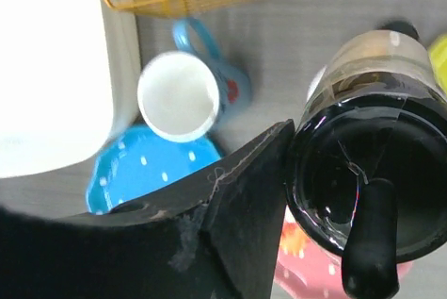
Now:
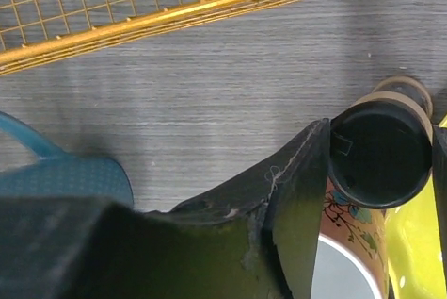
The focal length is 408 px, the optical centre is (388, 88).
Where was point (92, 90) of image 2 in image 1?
[239, 31]
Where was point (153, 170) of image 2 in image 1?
[266, 80]
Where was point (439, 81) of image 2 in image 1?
[434, 33]
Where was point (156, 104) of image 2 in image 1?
[274, 40]
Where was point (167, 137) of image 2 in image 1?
[277, 60]
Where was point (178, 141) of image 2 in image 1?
[283, 63]
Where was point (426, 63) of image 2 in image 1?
[427, 23]
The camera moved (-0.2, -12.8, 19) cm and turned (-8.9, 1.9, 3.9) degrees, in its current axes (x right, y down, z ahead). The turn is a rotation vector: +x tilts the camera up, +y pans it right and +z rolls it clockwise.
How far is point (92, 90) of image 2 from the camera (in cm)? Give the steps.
Match in image 1: (239, 31)
Lens distortion: small
With the camera's turn undone = (239, 31) rotated by (8.9, -1.9, -3.9) degrees = (212, -25)
Parallax in x = 212 - 92 = 120 px
Pixels from centre = 212 - 388 = -176 px
Depth = (focal length · move right - pixels from centre · move ahead) / parallax = (408 · (-0.2) - (-176) · 19) / 120 = (-81.6 - (-3344)) / 120 = 3262.4 / 120 = 27.2 cm
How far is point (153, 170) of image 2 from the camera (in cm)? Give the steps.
Match in image 1: (266, 80)
Lens distortion: small
With the camera's turn undone = (266, 80) rotated by (8.9, -1.9, -3.9) degrees = (247, 25)
Parallax in y = 25 - 170 = -145 px
Pixels from centre = 25 - 88 = -63 px
Depth = (focal length · move down - pixels from centre · move ahead) / parallax = (408 · (-12.8) - (-63) · 19) / (-145) = (-5222.4 - (-1197)) / (-145) = -4025.4 / (-145) = 27.8 cm
